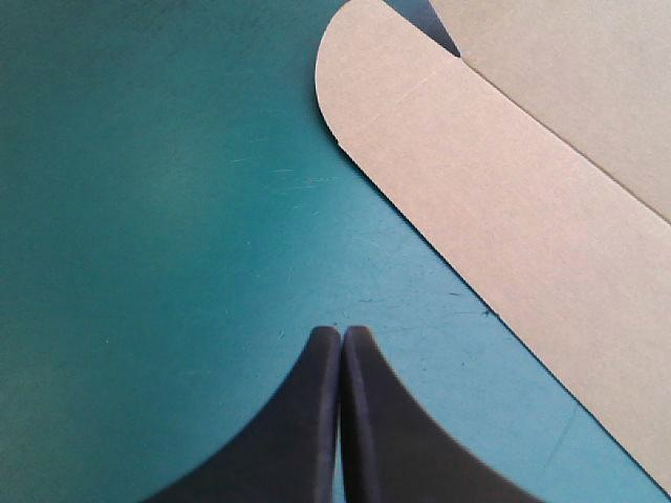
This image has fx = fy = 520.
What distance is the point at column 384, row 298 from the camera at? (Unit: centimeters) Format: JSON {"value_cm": 27.6}
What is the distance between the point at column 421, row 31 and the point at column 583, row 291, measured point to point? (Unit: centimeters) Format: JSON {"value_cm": 22.3}
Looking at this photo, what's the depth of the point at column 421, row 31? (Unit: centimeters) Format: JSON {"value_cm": 39.0}
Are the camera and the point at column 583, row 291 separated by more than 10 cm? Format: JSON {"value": true}
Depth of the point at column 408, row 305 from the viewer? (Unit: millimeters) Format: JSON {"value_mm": 274}
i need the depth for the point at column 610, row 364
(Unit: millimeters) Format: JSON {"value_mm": 257}
